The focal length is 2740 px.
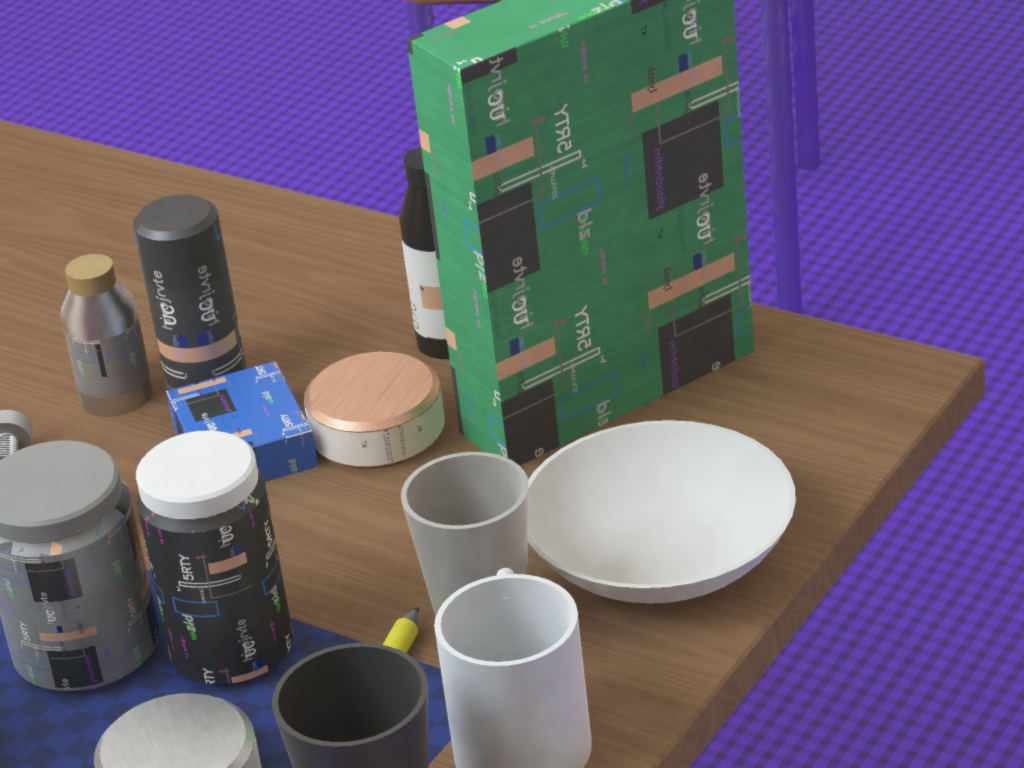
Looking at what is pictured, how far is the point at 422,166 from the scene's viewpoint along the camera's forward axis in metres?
1.706

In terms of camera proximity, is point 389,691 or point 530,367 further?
point 530,367

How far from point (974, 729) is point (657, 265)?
1.008 meters

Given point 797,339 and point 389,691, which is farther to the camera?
point 797,339

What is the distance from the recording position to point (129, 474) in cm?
170.3

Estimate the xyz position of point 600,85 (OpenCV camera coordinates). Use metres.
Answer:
(0.051, -0.172, 1.575)

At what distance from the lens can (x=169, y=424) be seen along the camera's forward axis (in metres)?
1.744

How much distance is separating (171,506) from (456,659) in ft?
0.597

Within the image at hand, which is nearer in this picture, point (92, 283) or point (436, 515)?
point (436, 515)

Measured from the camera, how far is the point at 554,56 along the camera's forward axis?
1.546 metres

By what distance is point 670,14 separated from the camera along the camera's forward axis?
1.583 metres

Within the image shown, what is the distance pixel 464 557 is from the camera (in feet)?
4.852

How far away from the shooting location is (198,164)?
140.40 inches

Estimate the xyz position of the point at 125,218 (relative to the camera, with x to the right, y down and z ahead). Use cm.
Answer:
(-27.8, -11.9, 196.8)

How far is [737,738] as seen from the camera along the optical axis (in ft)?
8.366

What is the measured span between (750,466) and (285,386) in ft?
1.013

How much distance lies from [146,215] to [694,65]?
1.165 ft
